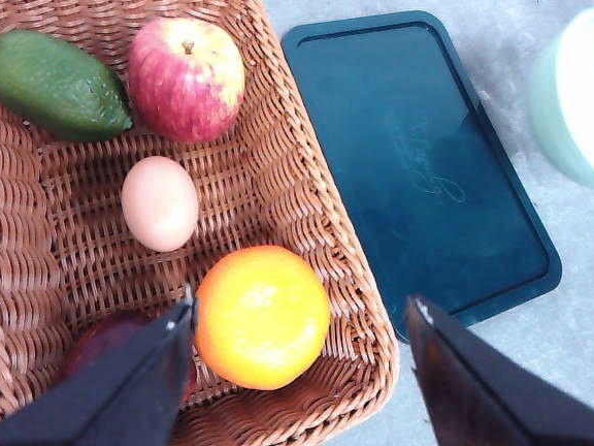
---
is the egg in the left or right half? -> left
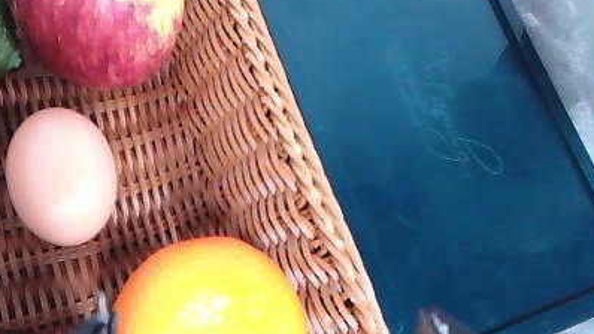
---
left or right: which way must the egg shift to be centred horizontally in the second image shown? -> right
